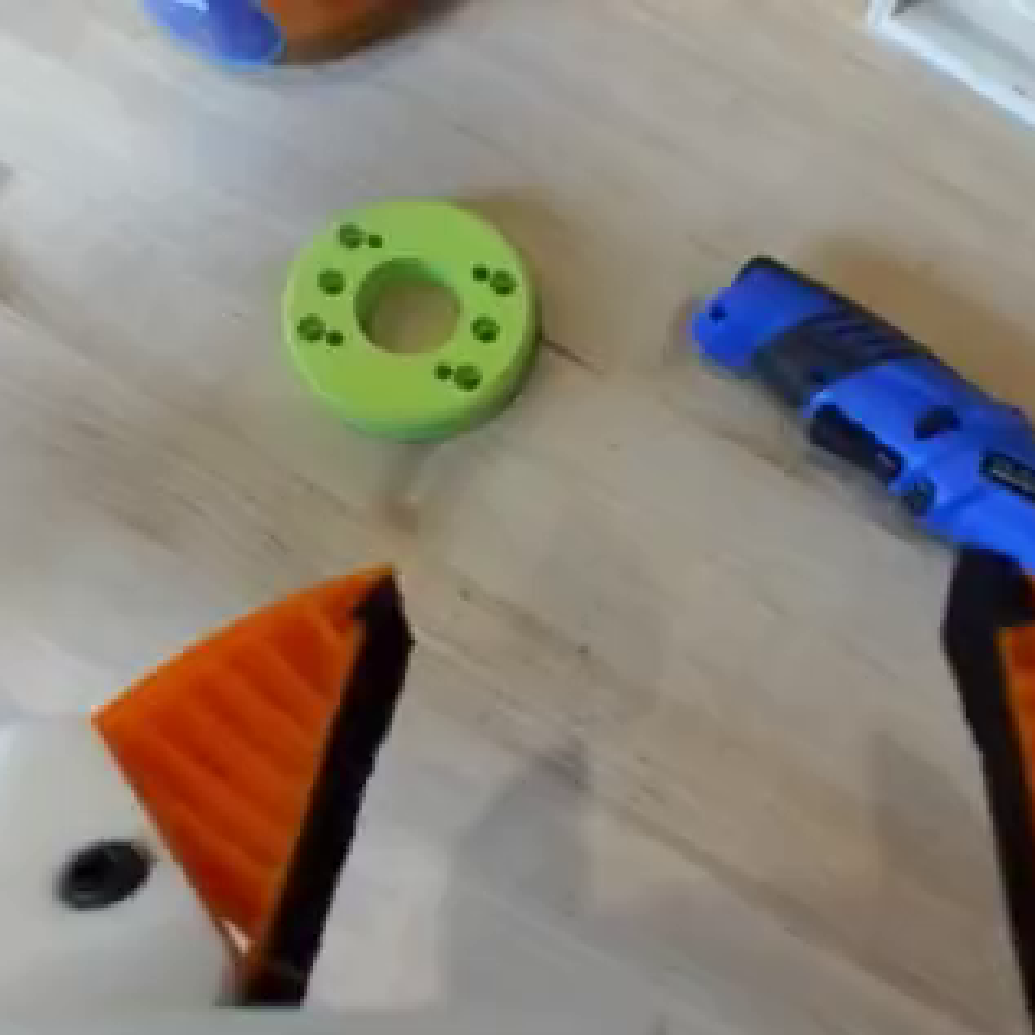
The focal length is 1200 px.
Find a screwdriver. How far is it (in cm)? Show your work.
Location: (971, 465)
Endpoints: (937, 537), (1028, 422)
Size in pixels = √((1028 − 937)² + (537 − 422)²) = 147 px
Actual size ≈ 5.1 cm
Depth = focal length × actual size ÷ size in pixels = 1200 × 5.1 ÷ 147 = 41.6 cm
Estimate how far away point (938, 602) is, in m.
0.434
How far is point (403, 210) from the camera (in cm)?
45.0
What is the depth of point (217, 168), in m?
0.474
